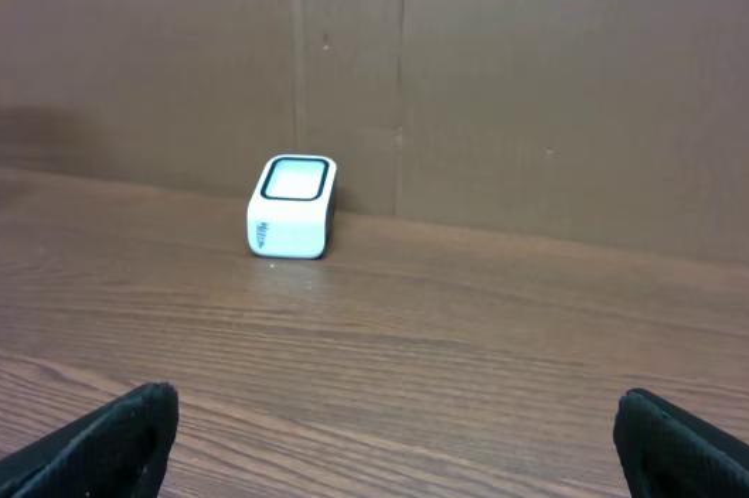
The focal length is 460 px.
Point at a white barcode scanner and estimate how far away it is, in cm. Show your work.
Position in the image: (293, 200)
Opposite edges: (250, 203), (333, 208)
Size in the image = √((333 - 250)² + (208 - 203)²) = 83 px
Actual size ≈ 9.4 cm
Depth = focal length · actual size / size in the image = 460 · 9.4 / 83 = 52.1 cm
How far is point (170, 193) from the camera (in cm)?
71.6
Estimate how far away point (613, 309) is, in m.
0.466
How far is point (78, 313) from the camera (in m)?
0.425
